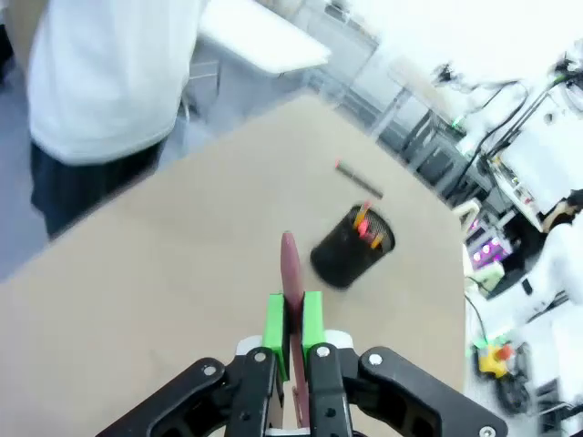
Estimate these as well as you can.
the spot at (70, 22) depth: 309 millimeters
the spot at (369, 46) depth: 3085 millimeters
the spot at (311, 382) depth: 93 millimeters
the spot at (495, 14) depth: 2789 millimeters
